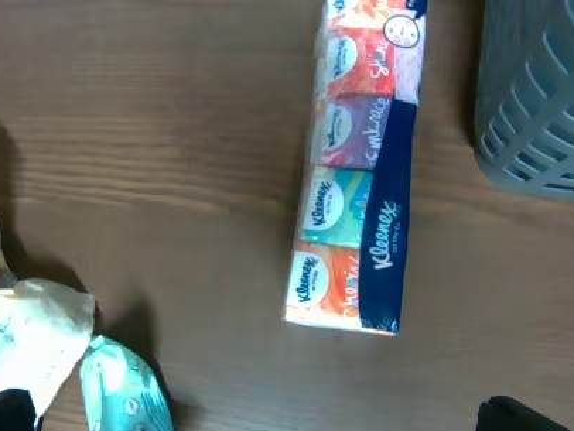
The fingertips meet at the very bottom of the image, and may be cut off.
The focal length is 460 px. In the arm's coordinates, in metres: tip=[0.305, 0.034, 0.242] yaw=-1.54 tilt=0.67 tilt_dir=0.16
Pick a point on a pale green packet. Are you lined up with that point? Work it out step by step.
Pale green packet: pixel (129, 417)
Where the gripper would land if it went straight down: (287, 371)
Gap right in the image ≈ -0.109 m
Gap up in the image ≈ -0.032 m
Image right, in the arm's axes = (cos(yaw), sin(yaw)) = (cos(-1.54), sin(-1.54)) = (0.031, -1.000)
Image up, in the arm's axes = (-sin(yaw), cos(yaw)) = (1.000, 0.031)
Move = gap right · image right + gap up · image up = -0.109 · (0.031, -1.000) + (-0.032) · (1.000, 0.031) = (-0.035, 0.108) m
New position = tip + move = (0.305, 0.034) + (-0.035, 0.108) = (0.270, 0.142) m
Distance to move = √((-0.035)² + 0.108²) = 0.114 m
Lined up (within 0.02 m)? 0.114 ≥ 0.02, so no
